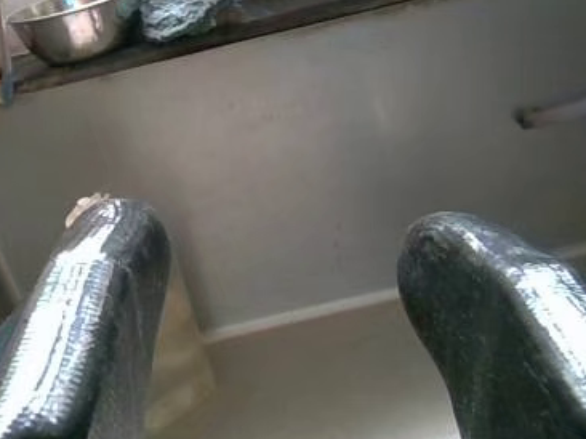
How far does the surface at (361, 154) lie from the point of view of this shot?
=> Approximately 17.1 in.
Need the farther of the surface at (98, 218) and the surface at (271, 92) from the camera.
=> The surface at (271, 92).
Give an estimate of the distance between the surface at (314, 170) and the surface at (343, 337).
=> Approximately 4.9 in.
